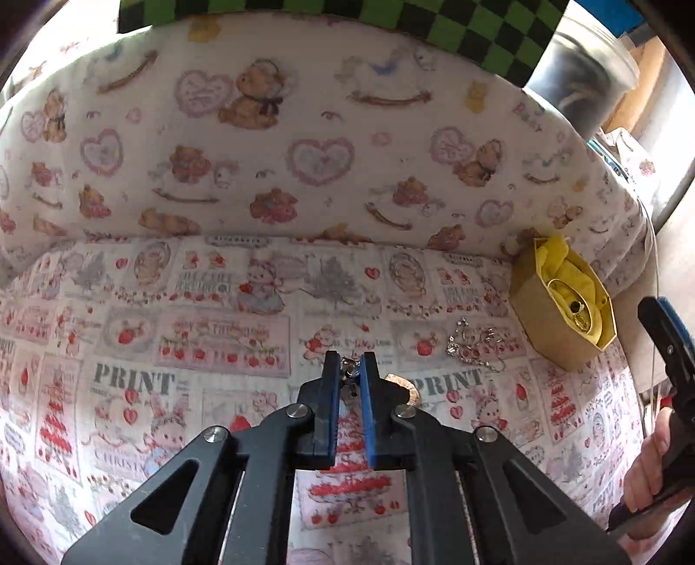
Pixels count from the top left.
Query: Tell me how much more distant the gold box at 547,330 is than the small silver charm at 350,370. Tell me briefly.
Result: That's about 3.6 centimetres.
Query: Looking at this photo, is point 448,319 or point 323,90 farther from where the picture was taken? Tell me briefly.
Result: It's point 448,319.
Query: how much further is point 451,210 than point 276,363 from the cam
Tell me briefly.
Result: It's 4.2 centimetres deeper.
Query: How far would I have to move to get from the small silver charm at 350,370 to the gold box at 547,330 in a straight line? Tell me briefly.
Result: About 15.5 centimetres.
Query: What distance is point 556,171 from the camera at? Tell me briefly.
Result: About 13.5 centimetres from the camera.
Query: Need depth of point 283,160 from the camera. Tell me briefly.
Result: Roughly 12.5 centimetres.
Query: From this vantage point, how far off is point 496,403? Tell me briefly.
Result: The camera is 13.8 centimetres from point 496,403.
